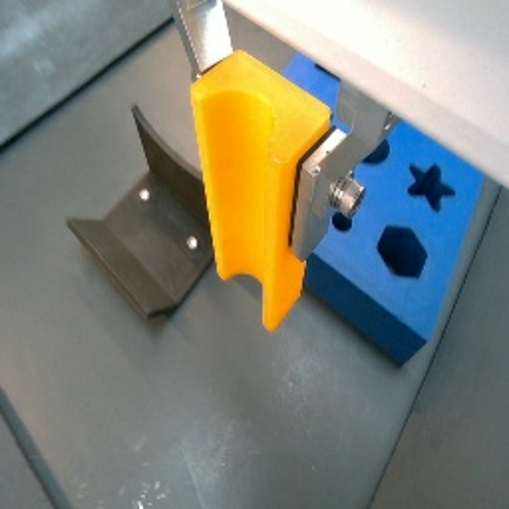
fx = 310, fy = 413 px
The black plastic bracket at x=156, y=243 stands 5.6 cm high.
